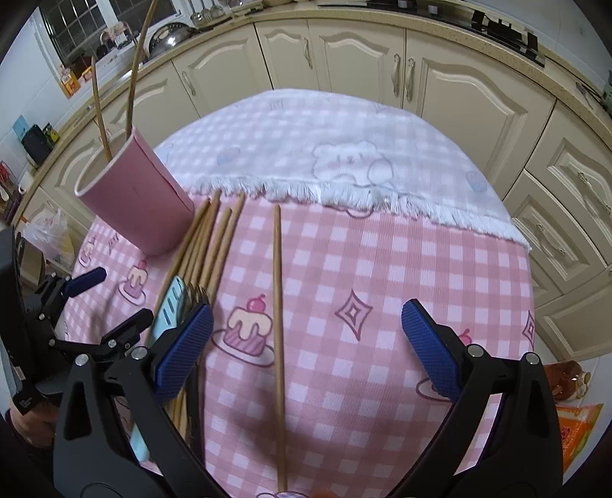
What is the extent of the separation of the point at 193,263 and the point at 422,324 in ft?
0.607

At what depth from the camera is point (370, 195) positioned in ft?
0.641

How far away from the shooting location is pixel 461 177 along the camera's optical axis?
19.1cm

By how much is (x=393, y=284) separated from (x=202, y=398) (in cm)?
17.0

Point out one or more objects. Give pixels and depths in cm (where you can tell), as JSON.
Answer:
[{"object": "light blue knife", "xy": [168, 310], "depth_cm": 16.6}, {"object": "white fringed towel", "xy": [344, 153], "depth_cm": 22.8}, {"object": "pink cup", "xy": [138, 195], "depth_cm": 15.6}, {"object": "bottle", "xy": [565, 379]}, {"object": "plastic bag", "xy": [50, 233]}, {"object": "orange packet", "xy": [577, 428]}]

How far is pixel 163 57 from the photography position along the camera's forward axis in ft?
2.136

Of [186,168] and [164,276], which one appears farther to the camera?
[186,168]

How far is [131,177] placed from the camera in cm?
14.4

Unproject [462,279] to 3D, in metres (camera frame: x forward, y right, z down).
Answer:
(0.150, 0.117, 0.033)

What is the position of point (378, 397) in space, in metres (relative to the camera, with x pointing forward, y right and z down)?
(0.123, 0.045, 0.105)

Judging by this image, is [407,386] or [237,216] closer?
[407,386]

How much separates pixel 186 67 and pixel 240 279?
1.101 m

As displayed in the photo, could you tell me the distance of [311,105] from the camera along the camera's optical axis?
285 mm

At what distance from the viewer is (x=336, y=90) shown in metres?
0.797

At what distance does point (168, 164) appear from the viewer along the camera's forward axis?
0.935 feet

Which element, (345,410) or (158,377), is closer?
(158,377)

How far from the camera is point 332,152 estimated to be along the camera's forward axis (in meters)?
0.231

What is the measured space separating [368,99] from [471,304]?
30.69 inches
